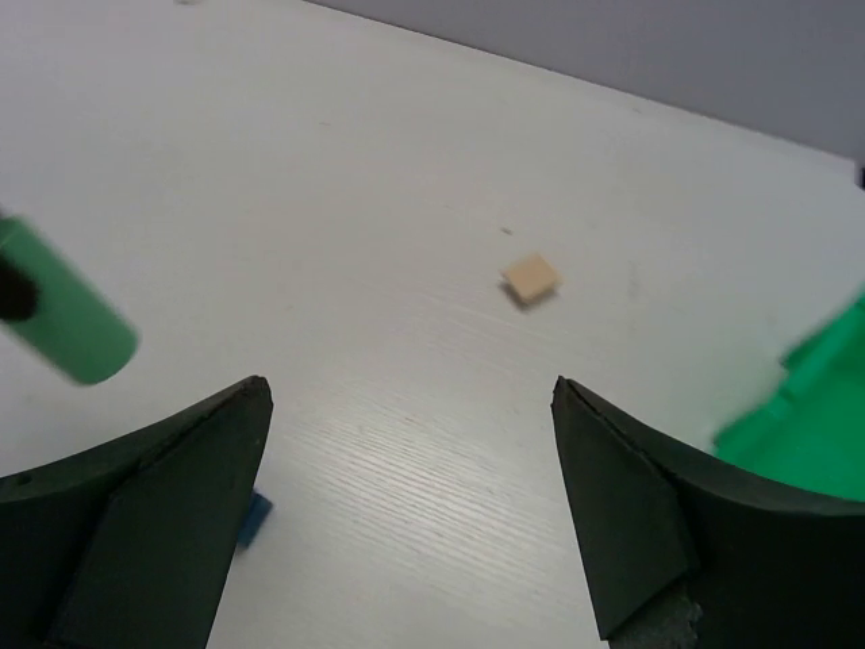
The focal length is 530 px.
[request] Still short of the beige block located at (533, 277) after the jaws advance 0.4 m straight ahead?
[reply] No
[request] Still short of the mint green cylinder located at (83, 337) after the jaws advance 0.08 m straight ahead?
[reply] No
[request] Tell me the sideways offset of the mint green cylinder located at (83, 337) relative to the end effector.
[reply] 0.119 m left
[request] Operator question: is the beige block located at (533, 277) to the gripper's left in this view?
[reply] No
